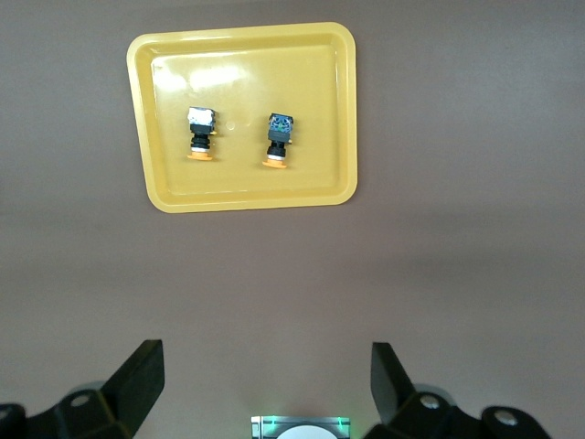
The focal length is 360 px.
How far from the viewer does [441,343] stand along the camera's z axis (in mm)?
652

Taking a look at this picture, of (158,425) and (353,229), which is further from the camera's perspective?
(158,425)

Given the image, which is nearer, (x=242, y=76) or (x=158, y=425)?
(x=242, y=76)

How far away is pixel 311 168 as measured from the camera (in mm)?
580

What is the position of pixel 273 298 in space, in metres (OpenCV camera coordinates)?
(-0.038, 0.140, 0.636)

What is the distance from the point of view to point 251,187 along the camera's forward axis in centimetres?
58.9

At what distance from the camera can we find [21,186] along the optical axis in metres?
0.593

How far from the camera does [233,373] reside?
0.678 m

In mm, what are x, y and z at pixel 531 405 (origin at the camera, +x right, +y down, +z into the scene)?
(461, 359, 682)

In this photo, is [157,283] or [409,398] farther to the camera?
[157,283]

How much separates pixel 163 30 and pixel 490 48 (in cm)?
49.5

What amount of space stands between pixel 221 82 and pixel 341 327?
468 millimetres

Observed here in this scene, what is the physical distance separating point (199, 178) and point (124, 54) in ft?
0.717

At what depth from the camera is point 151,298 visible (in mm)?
641

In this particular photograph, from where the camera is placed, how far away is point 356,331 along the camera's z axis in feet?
2.131

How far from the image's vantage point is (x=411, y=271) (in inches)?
24.33

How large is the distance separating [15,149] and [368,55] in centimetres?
59.1

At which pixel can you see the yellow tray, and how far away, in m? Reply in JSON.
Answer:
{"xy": [247, 189], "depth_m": 0.591}
